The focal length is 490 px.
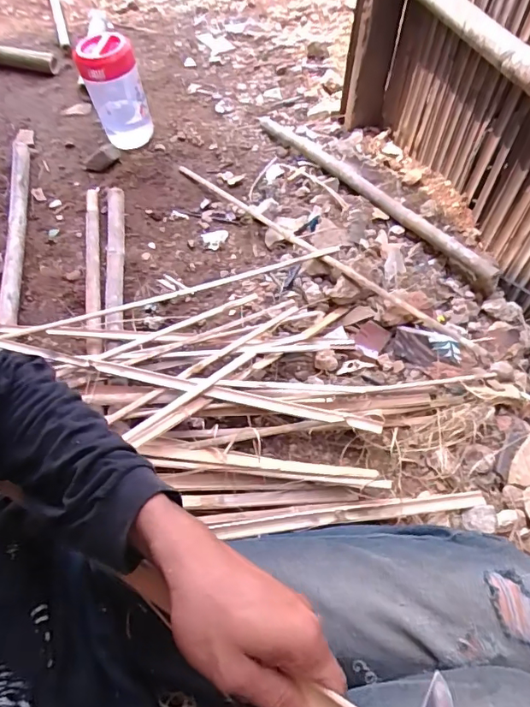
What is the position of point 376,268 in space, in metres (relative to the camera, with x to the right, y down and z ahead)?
(0.252, -0.192, 1.112)

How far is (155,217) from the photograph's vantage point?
1.343 meters

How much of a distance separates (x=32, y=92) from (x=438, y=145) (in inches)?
58.12

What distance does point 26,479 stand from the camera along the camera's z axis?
37.5 centimetres

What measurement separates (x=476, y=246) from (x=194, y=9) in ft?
6.043

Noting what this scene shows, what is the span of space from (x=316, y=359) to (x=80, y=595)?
67.9 centimetres

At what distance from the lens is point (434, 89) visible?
121.1cm

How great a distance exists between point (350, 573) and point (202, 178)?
1252 millimetres

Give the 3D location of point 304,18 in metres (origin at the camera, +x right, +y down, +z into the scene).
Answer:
(0.169, -1.424, 2.090)

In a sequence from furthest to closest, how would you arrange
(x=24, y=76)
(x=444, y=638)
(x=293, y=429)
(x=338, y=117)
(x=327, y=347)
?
(x=24, y=76), (x=338, y=117), (x=327, y=347), (x=293, y=429), (x=444, y=638)

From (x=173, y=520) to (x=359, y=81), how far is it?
1475 millimetres

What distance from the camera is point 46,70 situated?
184.7 centimetres

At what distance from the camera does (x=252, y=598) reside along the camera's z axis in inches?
11.85

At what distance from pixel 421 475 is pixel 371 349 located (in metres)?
0.277

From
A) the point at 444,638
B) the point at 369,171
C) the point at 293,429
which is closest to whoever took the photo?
the point at 444,638

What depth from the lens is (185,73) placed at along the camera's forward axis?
6.027ft

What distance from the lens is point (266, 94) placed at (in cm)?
170.3

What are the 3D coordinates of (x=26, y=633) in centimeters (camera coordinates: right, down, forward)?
(-19.1, 22.4, 39.3)

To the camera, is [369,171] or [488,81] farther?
[369,171]

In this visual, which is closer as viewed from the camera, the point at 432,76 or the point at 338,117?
the point at 432,76

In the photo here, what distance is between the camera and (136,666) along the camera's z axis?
416 millimetres

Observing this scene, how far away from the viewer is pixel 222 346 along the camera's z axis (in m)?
1.011

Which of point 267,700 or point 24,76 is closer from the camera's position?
point 267,700
